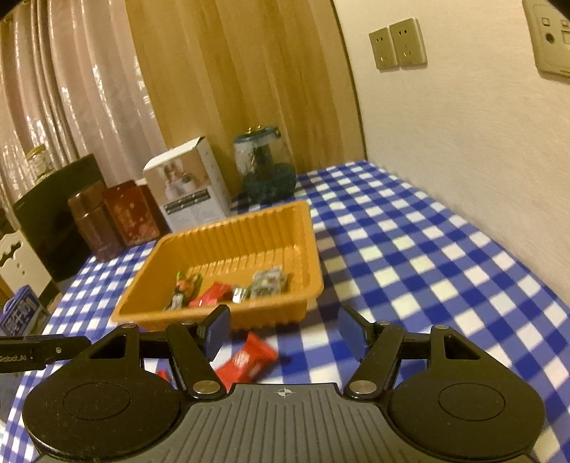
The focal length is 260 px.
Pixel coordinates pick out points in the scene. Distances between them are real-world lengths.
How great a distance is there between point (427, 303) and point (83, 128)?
183.6 centimetres

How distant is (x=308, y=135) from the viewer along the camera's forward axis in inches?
25.83

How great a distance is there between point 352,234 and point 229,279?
209mm

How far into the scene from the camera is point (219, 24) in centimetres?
46.5

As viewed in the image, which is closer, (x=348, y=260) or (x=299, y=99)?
(x=348, y=260)

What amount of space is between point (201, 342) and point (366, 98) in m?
0.673

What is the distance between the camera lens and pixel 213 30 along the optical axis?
470 millimetres

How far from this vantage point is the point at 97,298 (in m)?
0.457

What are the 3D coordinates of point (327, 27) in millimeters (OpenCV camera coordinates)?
(109, -560, 505)

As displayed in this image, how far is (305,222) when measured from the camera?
365 mm

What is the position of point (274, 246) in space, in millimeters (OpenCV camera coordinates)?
(-17, 2, 443)

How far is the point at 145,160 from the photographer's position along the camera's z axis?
4.578 ft

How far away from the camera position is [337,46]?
1.759ft

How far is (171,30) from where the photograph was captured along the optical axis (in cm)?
44.4

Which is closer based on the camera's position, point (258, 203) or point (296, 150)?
point (258, 203)

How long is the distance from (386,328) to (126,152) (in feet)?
5.508

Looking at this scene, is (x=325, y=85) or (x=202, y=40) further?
(x=325, y=85)

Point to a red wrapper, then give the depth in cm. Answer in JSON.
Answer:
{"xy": [246, 360], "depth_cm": 24.4}
